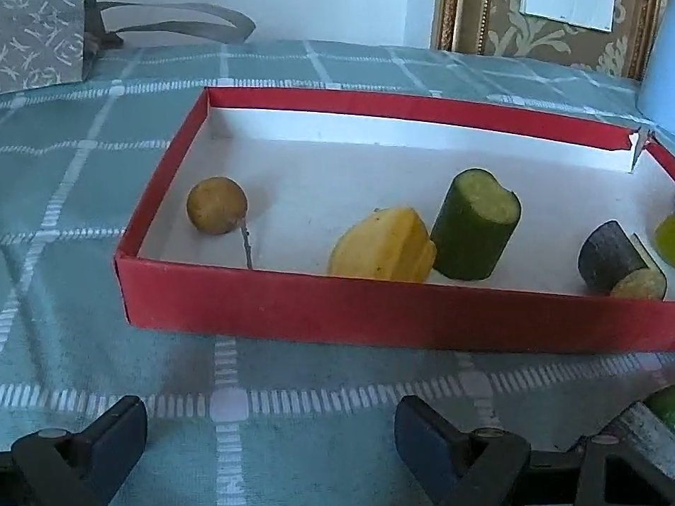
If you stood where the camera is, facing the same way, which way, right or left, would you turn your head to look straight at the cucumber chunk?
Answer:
Right
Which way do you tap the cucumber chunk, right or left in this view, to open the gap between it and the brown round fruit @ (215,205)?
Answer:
Right
